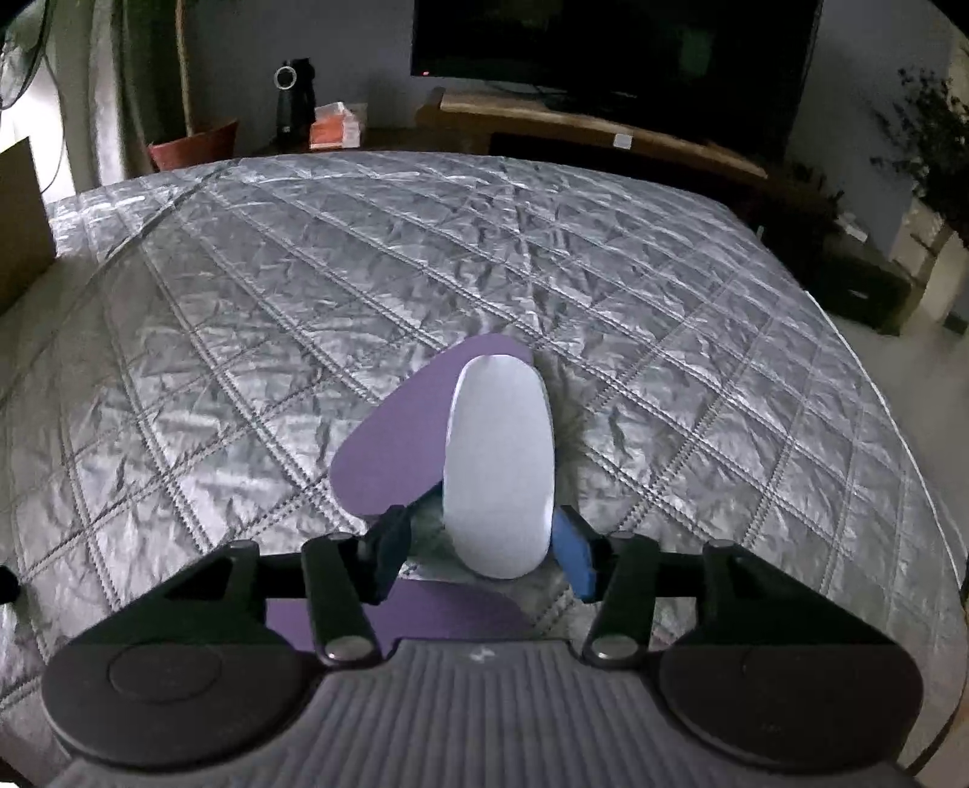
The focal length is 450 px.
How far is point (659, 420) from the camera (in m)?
0.209
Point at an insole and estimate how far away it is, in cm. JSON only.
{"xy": [499, 455], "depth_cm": 15.8}
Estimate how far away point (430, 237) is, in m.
0.316
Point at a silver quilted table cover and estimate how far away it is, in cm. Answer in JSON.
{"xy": [220, 318], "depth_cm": 23.4}
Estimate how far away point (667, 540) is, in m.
0.164
